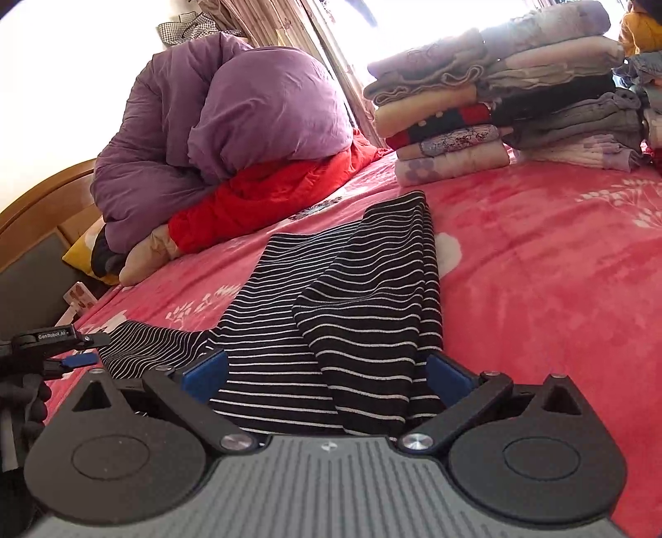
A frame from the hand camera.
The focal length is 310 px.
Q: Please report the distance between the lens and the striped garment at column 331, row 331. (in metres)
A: 0.213 m
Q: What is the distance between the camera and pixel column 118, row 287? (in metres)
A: 0.810 m
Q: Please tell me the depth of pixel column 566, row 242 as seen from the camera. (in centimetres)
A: 21.1 cm
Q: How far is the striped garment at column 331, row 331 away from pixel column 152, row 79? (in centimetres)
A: 91.8 cm
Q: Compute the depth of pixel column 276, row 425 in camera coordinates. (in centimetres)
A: 18.4 cm
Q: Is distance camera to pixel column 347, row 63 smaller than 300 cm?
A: yes
